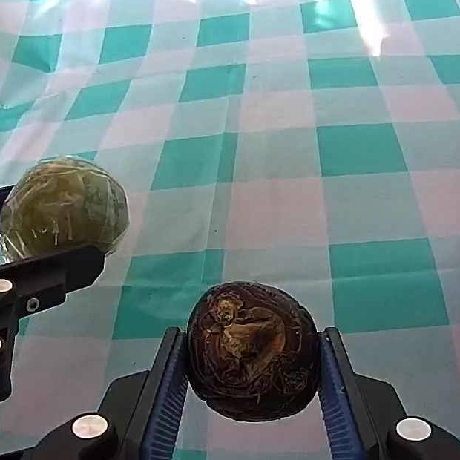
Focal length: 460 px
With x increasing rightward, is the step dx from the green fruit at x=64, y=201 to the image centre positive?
Yes.

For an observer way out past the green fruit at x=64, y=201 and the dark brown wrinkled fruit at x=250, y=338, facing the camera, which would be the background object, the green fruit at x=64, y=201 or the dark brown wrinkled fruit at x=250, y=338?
The dark brown wrinkled fruit.

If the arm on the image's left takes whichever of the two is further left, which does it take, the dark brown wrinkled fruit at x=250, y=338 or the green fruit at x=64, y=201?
The green fruit.

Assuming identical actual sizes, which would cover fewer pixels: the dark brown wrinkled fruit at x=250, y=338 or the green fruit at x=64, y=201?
The green fruit.

